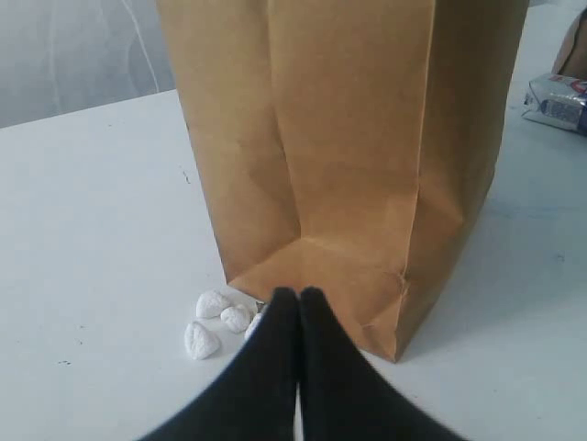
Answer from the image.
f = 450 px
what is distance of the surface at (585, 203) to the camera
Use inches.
15.3

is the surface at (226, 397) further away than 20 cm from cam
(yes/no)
no

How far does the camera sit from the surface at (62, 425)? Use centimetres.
26.2

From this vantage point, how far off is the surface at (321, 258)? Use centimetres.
25.5

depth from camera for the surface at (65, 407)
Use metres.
0.272

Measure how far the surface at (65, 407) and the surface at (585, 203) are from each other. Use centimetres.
42.0

